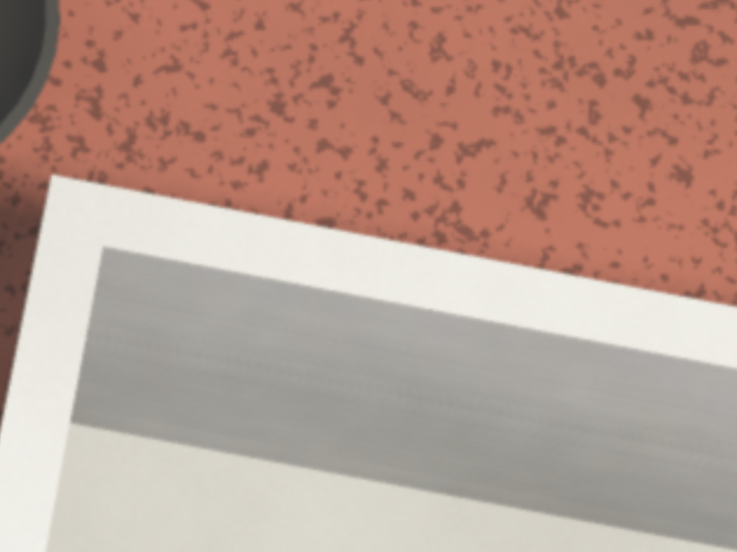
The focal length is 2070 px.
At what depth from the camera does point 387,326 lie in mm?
327

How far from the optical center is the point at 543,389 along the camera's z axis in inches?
13.71

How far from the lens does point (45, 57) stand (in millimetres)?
418

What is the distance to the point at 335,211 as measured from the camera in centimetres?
44.7

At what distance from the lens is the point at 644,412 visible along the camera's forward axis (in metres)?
0.353

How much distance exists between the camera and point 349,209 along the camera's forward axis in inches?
17.62
